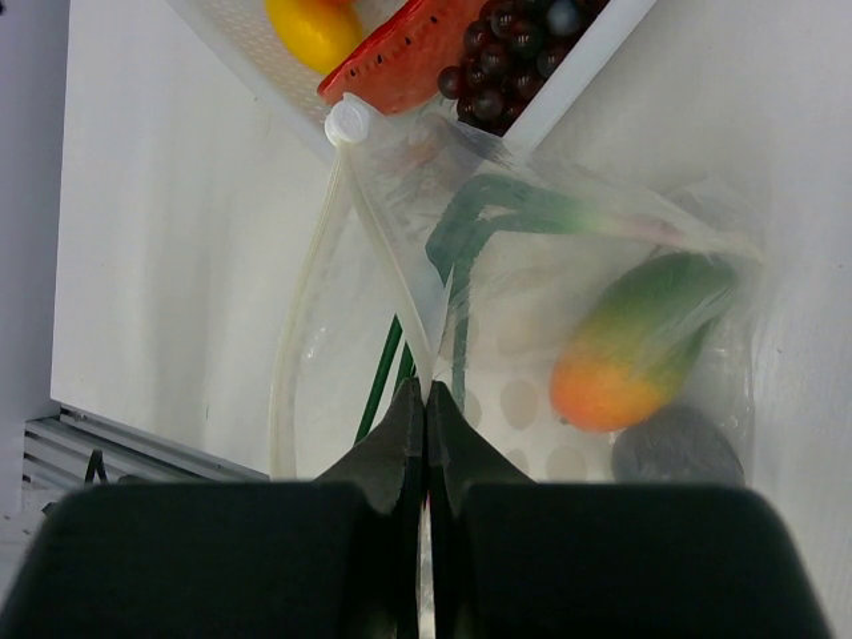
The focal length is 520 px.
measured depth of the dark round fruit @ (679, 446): 30.9cm
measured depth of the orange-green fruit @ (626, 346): 28.2cm
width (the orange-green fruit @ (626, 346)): 6.0cm
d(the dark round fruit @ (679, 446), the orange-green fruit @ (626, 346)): 7.9cm
